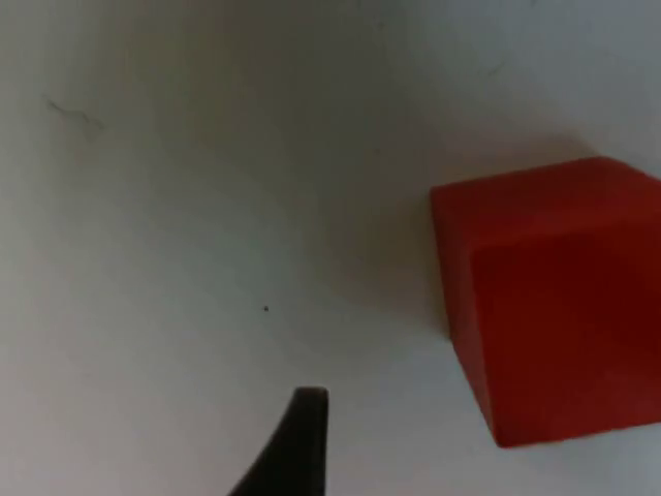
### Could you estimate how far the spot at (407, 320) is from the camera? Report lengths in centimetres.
About 19.8 centimetres.

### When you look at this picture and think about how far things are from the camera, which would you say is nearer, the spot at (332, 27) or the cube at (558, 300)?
The cube at (558, 300).

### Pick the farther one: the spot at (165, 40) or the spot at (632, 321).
The spot at (165, 40).

